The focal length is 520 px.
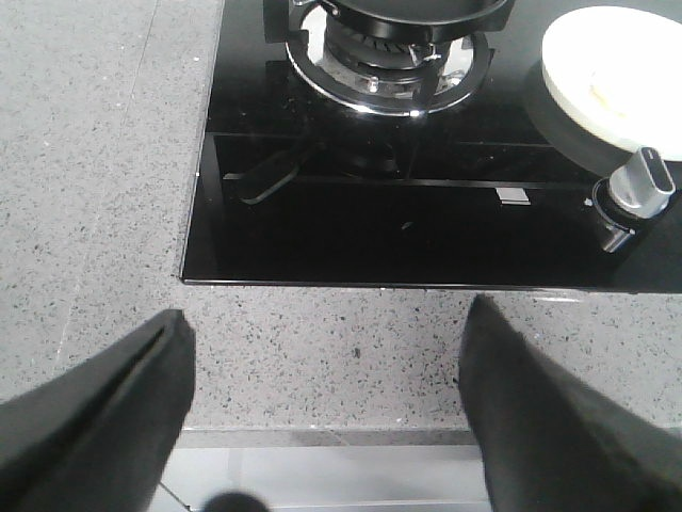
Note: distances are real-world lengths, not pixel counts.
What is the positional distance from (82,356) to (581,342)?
0.961ft

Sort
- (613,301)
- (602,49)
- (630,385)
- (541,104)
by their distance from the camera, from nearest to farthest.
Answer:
(630,385), (613,301), (541,104), (602,49)

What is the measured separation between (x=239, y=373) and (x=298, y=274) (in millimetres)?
71

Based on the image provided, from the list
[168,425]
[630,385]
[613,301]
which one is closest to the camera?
[168,425]

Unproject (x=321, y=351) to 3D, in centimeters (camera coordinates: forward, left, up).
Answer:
(30.5, 1.2, -7.0)

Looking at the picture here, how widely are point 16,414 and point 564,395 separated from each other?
79 mm

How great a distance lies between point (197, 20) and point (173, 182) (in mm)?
187

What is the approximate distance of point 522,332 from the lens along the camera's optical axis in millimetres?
324

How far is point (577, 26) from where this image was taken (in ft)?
1.57

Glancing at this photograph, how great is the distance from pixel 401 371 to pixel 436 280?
66 millimetres

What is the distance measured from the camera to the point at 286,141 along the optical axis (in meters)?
0.39

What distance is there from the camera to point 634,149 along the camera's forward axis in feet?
1.35

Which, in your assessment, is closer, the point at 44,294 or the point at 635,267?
the point at 44,294

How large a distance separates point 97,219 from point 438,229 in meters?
0.23

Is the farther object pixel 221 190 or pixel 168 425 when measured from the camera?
pixel 221 190

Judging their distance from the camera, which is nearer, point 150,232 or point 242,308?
point 242,308

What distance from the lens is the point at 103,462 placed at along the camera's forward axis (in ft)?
0.25

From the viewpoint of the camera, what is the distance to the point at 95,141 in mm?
382

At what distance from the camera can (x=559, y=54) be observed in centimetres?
45.6

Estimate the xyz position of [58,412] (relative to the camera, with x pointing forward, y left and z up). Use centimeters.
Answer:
(7.1, 3.8, -2.4)

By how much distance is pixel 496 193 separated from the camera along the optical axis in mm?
381

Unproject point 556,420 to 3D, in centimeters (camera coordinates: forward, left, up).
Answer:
(8.2, -3.3, -2.9)

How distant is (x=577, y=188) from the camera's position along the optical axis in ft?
1.28
